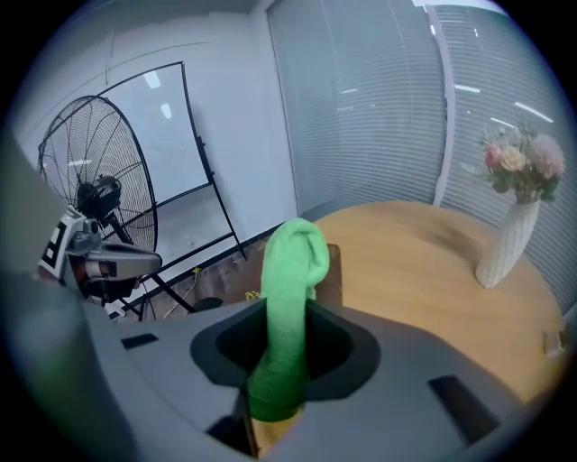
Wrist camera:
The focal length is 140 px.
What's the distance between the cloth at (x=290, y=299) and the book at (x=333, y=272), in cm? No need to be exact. 12 cm
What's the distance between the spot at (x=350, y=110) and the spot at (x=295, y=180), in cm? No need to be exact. 76 cm
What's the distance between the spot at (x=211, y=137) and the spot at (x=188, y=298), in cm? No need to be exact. 147 cm
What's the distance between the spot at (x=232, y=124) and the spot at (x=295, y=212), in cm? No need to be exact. 106 cm
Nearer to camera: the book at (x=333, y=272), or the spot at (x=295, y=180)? the book at (x=333, y=272)
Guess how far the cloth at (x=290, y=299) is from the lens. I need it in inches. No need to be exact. 3 in
